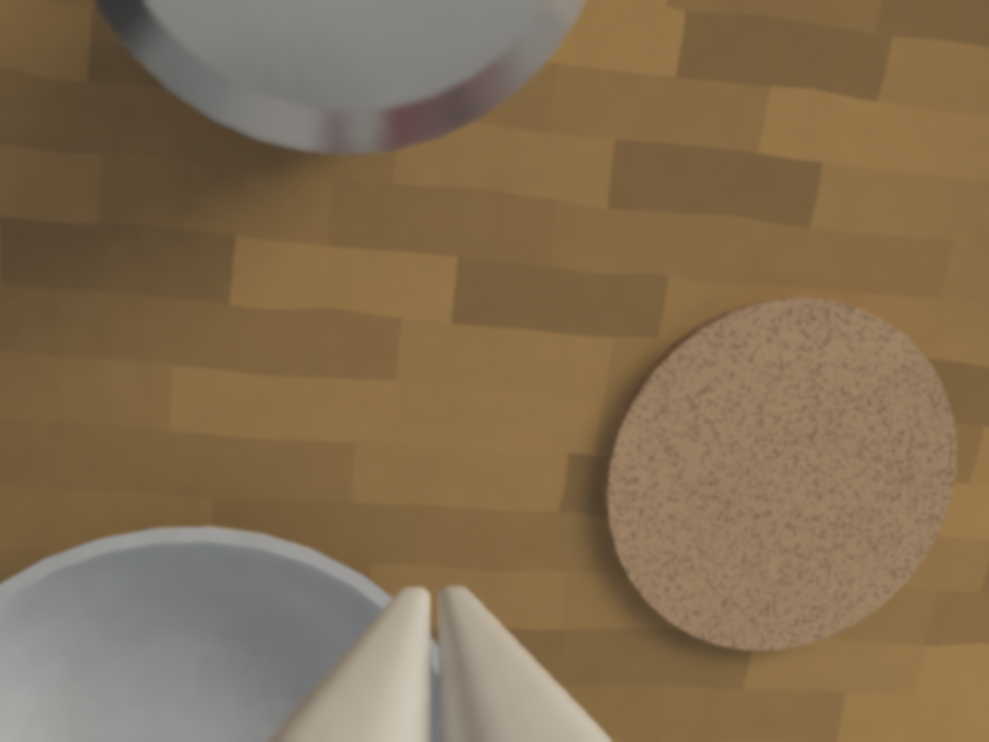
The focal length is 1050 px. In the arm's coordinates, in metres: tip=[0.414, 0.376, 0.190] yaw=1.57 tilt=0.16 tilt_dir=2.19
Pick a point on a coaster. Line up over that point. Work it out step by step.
Coaster: at (779, 473)
Going straight down, the gripper lands at: (357, 382)
Gap right in the image ≈ 0.102 m
Gap up in the image ≈ -0.027 m
Image right, in the arm's axes = (cos(yaw), sin(yaw)) = (cos(1.57), sin(1.57)) = (0.001, 1.000)
Image up, in the arm's axes = (-sin(yaw), cos(yaw)) = (-1.000, 0.001)
Move = gap right × image right + gap up × image up = 0.102 × (0.001, 1.000) + (-0.027) × (-1.000, 0.001) = (0.027, 0.102) m
Target = tip + move = (0.414, 0.376) + (0.027, 0.102) = (0.441, 0.478) m
Distance to move = √(0.027² + 0.102²) = 0.106 m
Already lined up (within 0.02 m)? 0.106 ≥ 0.02, so no
